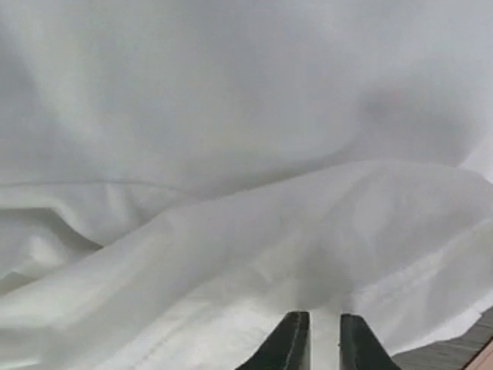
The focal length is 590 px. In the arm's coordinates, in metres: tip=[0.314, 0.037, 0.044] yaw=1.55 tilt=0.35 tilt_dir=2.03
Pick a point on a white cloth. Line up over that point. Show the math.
White cloth: pixel (157, 124)
Spot straight below the gripper: (294, 258)
Error right in the picture ≈ -0.030 m
Error up in the picture ≈ 0.047 m
Picture right, in the arm's axes = (cos(yaw), sin(yaw)) = (cos(1.55), sin(1.55)) = (0.021, 1.000)
Picture up, in the arm's axes = (-sin(yaw), cos(yaw)) = (-1.000, 0.021)
Move = error right × picture right + error up × picture up = -0.030 × (0.021, 1.000) + 0.047 × (-1.000, 0.021) = (-0.048, -0.029) m
New position = tip + move = (0.314, 0.037) + (-0.048, -0.029) = (0.266, 0.008) m
Length of the move = √((-0.048)² + (-0.029)²) = 0.056 m
Lined up before the move (within 0.02 m)? 0.056 ≥ 0.02, so no
